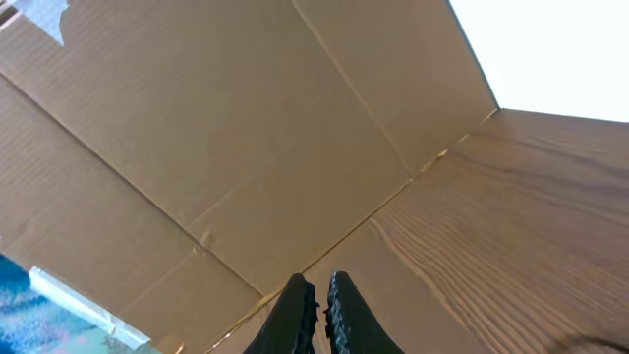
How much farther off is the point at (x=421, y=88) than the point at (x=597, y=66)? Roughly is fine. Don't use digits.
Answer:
seventeen centimetres
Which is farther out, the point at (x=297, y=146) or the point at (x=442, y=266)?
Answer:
the point at (x=297, y=146)
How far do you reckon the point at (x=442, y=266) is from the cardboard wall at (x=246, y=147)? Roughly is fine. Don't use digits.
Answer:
thirty-five centimetres
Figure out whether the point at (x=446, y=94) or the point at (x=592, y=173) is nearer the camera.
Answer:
the point at (x=592, y=173)
